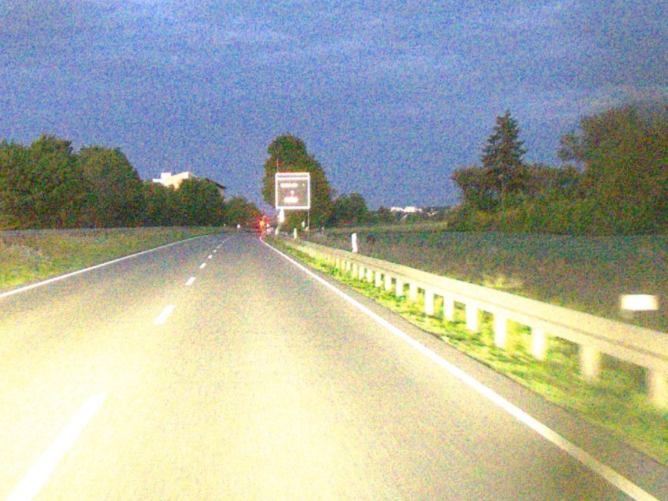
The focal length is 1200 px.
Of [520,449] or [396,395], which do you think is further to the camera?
[396,395]

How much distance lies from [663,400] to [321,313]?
11.5m

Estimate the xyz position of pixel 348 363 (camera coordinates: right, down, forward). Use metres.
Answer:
(0.15, 1.20, 13.46)

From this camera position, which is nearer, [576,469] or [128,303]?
[576,469]

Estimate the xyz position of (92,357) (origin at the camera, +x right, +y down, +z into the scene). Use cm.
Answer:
(-278, 117, 1374)

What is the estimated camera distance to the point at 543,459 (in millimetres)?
8117

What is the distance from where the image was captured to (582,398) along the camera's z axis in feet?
35.6

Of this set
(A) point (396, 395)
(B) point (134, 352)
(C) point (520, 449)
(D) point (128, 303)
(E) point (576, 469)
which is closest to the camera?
(E) point (576, 469)

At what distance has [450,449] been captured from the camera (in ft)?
27.6

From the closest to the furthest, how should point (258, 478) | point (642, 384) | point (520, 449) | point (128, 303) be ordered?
point (258, 478) → point (520, 449) → point (642, 384) → point (128, 303)

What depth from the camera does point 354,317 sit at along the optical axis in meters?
20.2

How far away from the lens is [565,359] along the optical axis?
546 inches

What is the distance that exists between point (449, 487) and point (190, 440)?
2251mm

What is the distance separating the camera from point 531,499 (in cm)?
691

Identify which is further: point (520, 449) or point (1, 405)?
point (1, 405)

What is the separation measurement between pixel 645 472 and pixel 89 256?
38.9 meters

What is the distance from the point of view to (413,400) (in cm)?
1089

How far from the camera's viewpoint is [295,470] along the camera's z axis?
7602mm

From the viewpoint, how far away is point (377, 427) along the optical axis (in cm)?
927

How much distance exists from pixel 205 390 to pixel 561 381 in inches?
139

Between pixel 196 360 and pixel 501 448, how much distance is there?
5.85 m

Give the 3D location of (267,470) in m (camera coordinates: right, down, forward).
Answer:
(-0.42, 1.32, 7.57)

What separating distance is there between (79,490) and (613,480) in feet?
10.5
